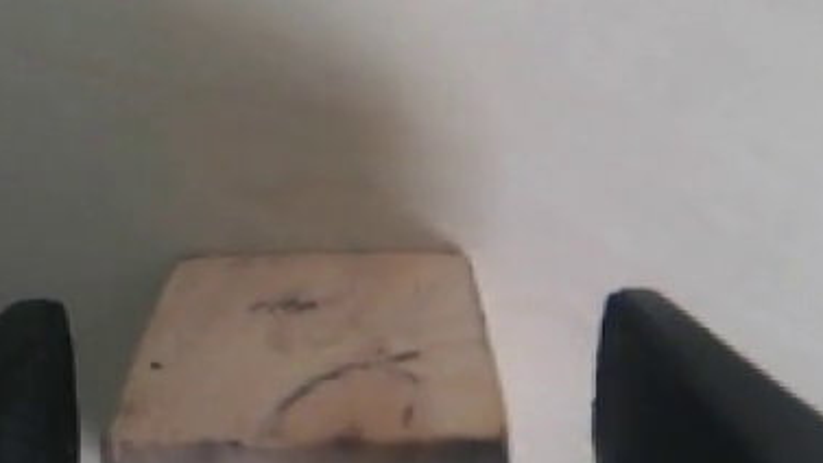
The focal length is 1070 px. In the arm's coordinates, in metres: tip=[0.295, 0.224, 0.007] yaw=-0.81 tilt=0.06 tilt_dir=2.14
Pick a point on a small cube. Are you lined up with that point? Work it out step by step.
Small cube: pixel (308, 413)
Spot straight below the gripper: (335, 379)
Offset right in the picture ≈ -0.003 m
Offset up in the picture ≈ 0.006 m (measured parallel to the ground, though from here the point appears below the landing spot)
Picture right, in the arm's axes = (cos(yaw), sin(yaw)) = (cos(-0.81), sin(-0.81)) = (0.689, -0.724)
Picture up, in the arm's axes = (-sin(yaw), cos(yaw)) = (0.724, 0.689)
Move = offset right × picture right + offset up × picture up = -0.003 × (0.689, -0.724) + 0.006 × (0.724, 0.689) = (0.002, 0.006) m
Target = tip + move = (0.295, 0.224) + (0.002, 0.006) = (0.297, 0.230) m
Distance to move = √(0.002² + 0.006²) = 0.006 m
Lined up (within 0.02 m)? 0.006 < 0.02, so yes
